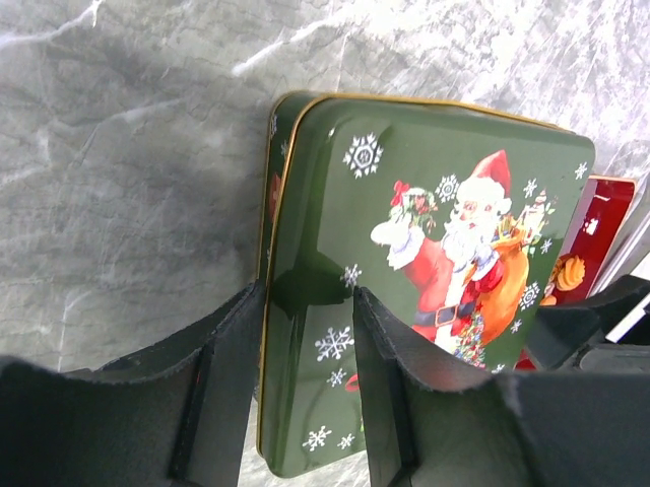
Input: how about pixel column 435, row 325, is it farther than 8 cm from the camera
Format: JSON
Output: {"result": true}
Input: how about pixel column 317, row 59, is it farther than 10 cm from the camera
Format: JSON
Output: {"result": true}
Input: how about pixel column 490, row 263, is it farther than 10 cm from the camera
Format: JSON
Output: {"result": true}
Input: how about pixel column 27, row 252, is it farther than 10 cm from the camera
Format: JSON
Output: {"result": true}
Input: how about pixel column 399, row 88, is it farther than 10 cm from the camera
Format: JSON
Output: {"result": true}
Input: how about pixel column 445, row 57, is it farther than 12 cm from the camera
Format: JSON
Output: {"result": true}
